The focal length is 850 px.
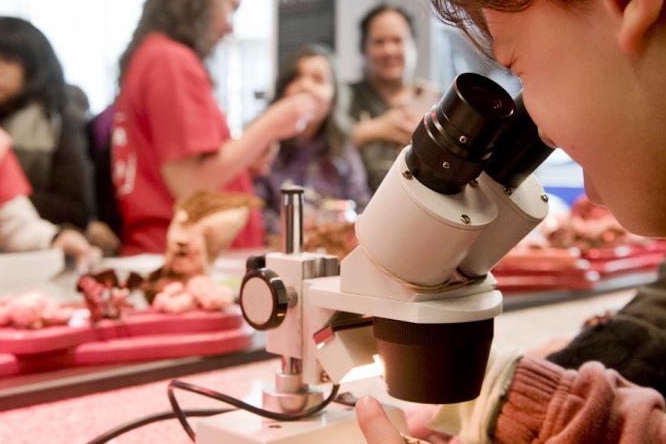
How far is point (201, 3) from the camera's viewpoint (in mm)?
2238

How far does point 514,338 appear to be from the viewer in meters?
1.31

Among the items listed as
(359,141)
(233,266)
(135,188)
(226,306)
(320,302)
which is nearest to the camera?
(320,302)

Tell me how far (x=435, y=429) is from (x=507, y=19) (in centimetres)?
43

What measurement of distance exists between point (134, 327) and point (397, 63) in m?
2.30

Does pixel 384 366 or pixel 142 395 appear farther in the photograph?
pixel 142 395

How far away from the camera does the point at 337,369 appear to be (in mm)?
659

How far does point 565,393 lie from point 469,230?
0.26 m

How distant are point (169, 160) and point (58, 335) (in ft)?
3.59

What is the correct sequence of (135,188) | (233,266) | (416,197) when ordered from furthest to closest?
(135,188), (233,266), (416,197)

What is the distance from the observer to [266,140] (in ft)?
7.51

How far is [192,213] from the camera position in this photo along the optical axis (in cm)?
154

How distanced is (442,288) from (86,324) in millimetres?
733

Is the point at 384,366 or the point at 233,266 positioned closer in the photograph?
the point at 384,366

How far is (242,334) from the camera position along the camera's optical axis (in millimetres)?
1241

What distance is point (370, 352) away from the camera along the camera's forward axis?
67 centimetres

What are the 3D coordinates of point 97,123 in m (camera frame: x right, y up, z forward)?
(-0.84, 0.35, 2.98)

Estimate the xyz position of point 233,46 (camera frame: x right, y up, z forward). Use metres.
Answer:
(-0.93, 1.63, 7.84)

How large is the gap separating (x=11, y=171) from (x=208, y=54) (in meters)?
0.62

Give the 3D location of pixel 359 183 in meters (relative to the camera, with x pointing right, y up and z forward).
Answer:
(0.09, 0.13, 2.97)

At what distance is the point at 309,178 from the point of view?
291 cm

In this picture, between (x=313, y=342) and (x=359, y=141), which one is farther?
(x=359, y=141)

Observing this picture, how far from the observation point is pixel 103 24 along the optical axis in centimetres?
958
